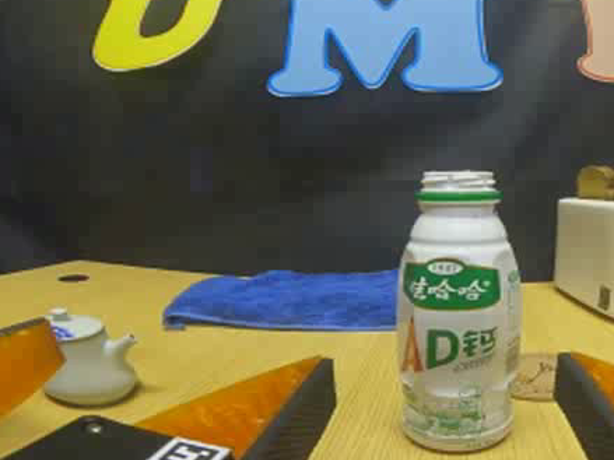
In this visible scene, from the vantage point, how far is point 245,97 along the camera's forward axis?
2.149 feet

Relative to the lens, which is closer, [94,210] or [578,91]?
[578,91]

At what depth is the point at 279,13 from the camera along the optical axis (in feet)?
2.025

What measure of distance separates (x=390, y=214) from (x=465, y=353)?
45.0cm

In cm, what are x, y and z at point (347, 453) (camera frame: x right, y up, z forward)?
(1.5, -15.0, 21.7)

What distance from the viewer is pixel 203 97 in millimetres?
677

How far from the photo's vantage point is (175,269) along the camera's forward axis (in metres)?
0.750

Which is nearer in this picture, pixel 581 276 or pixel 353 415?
pixel 353 415

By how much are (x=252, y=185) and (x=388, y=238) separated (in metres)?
0.236

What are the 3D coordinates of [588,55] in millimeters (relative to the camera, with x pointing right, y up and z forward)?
(424, 324, 504)

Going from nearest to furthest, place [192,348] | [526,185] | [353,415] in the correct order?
[353,415], [192,348], [526,185]

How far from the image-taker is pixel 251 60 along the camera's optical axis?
2.107 ft

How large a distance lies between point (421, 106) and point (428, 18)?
0.169 m

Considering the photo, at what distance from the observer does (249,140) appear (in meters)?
0.665

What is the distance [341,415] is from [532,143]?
518mm

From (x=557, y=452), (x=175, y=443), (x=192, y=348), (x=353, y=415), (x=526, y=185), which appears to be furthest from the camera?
(x=526, y=185)

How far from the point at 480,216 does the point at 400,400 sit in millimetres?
174

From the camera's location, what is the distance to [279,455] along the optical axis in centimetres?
9.7

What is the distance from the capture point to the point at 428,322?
0.193 m

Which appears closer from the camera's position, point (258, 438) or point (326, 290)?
point (258, 438)

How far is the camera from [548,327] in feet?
1.263

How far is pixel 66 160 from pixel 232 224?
426mm

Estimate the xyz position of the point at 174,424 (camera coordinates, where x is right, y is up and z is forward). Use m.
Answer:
(-0.042, -0.061, 0.102)
